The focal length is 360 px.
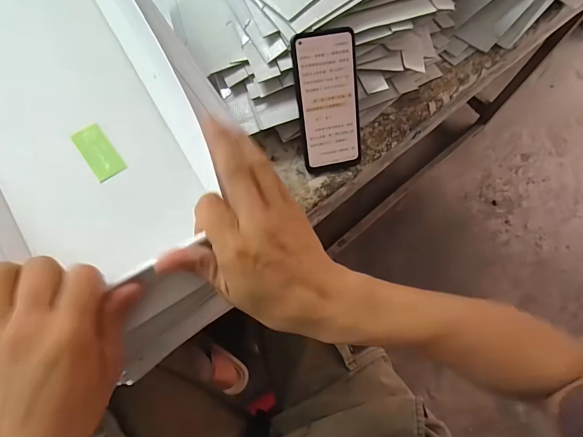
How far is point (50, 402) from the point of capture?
207mm

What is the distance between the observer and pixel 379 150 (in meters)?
0.48

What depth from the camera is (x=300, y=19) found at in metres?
0.40

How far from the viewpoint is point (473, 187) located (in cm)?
126.8

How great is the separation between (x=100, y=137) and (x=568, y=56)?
1929 mm

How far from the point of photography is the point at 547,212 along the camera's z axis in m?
1.22

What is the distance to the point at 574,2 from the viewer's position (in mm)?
572

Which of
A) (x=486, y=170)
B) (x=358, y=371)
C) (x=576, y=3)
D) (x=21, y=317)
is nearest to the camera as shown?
(x=21, y=317)

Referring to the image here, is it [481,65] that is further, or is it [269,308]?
[481,65]

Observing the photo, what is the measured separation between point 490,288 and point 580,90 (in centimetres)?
85.3

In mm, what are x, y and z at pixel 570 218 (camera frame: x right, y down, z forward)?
(946, -1, 1206)

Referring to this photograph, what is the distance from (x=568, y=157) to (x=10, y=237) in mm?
1602

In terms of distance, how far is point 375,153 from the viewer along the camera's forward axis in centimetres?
48.4

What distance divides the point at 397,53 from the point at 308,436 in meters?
0.50

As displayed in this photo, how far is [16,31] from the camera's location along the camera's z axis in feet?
1.06

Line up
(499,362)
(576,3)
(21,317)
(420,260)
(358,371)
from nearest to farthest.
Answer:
(21,317) → (499,362) → (358,371) → (576,3) → (420,260)

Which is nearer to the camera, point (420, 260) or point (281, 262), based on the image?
point (281, 262)

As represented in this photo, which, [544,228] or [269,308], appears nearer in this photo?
[269,308]

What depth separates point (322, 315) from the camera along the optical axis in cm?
25.8

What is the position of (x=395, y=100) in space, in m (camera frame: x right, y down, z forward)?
(0.150, -0.170, 0.515)

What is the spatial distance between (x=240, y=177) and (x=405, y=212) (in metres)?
0.98

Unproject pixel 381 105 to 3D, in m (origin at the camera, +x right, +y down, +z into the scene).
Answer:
(0.123, -0.155, 0.487)

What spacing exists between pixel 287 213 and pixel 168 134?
140 millimetres
